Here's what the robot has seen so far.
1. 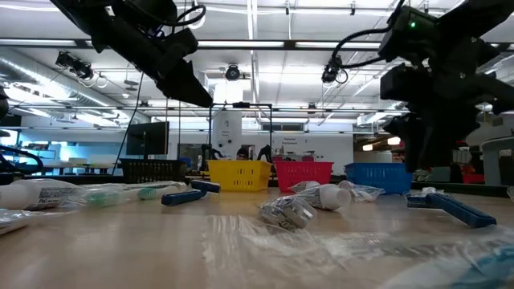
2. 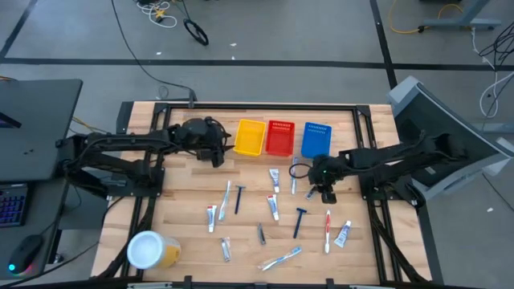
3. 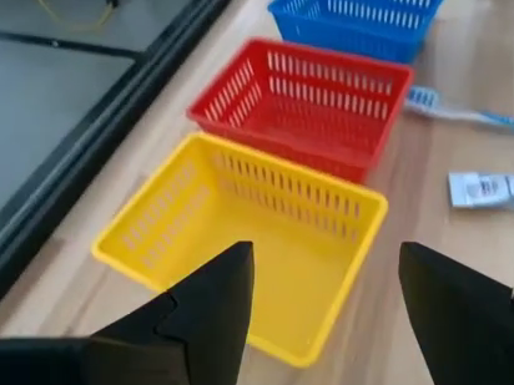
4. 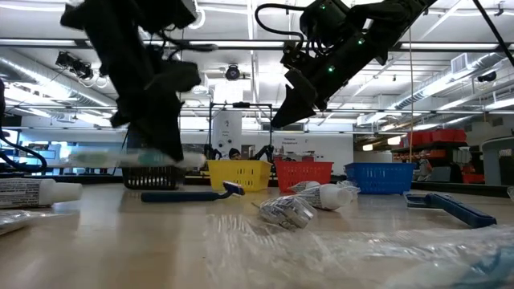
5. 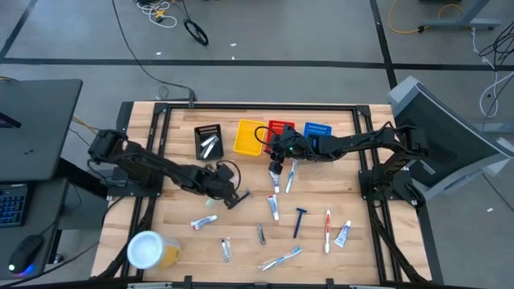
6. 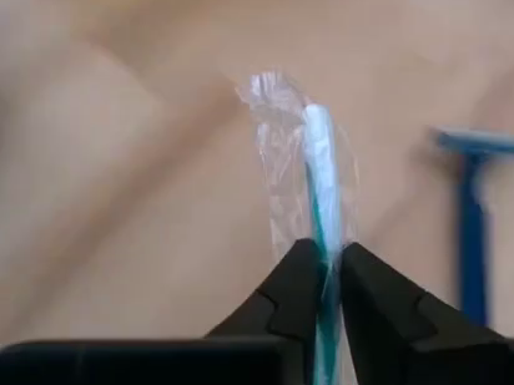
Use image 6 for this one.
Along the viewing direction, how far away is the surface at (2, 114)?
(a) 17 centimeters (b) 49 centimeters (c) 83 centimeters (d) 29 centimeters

a

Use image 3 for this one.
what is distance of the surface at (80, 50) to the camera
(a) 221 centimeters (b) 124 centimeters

a

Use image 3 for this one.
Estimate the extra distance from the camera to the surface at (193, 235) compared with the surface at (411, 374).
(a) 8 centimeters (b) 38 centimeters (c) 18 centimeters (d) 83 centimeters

a

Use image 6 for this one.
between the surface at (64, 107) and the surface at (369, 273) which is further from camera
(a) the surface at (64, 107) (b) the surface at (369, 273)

a

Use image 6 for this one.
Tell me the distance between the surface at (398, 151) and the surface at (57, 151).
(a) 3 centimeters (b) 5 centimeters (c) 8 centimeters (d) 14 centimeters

d

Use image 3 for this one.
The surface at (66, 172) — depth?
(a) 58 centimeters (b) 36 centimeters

b

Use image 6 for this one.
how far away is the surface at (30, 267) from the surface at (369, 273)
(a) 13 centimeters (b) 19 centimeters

a

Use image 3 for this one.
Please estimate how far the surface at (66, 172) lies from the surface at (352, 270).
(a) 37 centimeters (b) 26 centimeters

b

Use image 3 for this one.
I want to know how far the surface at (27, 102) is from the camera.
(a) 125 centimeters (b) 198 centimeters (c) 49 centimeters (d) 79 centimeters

b

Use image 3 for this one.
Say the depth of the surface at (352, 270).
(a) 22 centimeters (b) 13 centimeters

a

